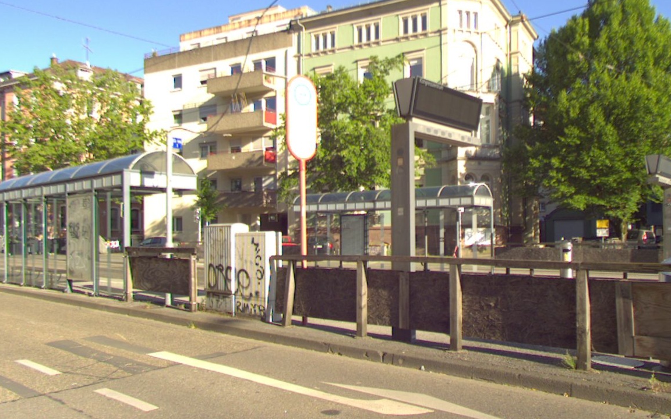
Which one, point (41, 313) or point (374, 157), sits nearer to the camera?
point (41, 313)

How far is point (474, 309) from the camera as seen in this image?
6.26m

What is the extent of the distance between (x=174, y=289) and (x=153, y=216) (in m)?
39.3

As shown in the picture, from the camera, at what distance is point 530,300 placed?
5.79 meters

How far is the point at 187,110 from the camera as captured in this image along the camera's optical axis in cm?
4637

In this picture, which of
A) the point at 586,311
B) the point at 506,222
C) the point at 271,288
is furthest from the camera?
the point at 506,222

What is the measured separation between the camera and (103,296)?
1312 centimetres

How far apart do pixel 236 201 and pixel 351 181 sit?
11.8m

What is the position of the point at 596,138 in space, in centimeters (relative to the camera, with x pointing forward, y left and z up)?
(2804, -1281, 341)

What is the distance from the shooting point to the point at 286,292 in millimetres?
8377

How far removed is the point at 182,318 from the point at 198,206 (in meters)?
30.8

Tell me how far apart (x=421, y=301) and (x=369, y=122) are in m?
28.8

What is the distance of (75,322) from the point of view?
32.9 ft

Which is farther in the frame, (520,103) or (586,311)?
(520,103)

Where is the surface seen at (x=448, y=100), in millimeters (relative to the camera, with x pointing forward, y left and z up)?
(7655, -1503, 1396)

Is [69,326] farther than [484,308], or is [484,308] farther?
[69,326]

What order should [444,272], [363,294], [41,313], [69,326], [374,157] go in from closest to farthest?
1. [444,272]
2. [363,294]
3. [69,326]
4. [41,313]
5. [374,157]

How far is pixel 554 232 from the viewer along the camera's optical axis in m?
49.8

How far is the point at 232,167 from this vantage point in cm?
4191

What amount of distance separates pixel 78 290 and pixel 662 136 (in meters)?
27.5

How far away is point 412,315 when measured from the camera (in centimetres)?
685

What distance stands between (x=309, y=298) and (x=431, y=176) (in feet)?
93.7

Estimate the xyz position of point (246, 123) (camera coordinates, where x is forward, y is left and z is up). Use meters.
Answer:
(41.40, 6.20, 5.85)
